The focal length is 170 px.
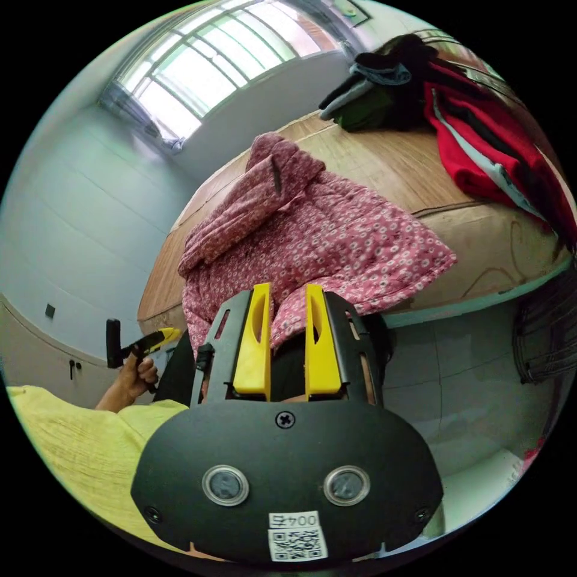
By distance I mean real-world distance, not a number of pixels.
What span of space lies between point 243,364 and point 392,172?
1.464 feet

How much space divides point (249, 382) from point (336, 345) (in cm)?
4.3

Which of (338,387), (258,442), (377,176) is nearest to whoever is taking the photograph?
(258,442)

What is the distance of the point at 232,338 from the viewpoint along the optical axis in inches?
3.06

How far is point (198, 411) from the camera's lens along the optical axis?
0.149 ft

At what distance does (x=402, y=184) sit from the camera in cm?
25.3

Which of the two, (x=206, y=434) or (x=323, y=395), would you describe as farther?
(x=323, y=395)

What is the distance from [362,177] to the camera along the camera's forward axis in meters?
0.320

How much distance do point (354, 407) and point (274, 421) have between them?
2.7 cm

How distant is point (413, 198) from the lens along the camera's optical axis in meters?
0.230

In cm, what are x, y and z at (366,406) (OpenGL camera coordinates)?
(2.6, -3.8, -4.7)

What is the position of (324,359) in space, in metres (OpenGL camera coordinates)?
(0.015, -0.028, -0.071)

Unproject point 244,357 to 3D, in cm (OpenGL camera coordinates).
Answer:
(-2.1, -2.8, -7.1)

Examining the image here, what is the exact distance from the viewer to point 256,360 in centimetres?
7.0

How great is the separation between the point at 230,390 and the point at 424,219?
328 mm

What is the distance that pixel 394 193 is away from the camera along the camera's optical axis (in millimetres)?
257

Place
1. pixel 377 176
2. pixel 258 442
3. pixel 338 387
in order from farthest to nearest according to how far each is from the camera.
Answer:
pixel 377 176, pixel 338 387, pixel 258 442

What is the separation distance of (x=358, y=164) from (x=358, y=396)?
503mm

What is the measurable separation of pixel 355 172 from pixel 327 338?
445 millimetres

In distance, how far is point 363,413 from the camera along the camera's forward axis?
0.046m

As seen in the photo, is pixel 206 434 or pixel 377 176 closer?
pixel 206 434

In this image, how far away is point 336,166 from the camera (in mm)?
392

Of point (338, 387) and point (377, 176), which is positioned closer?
point (338, 387)
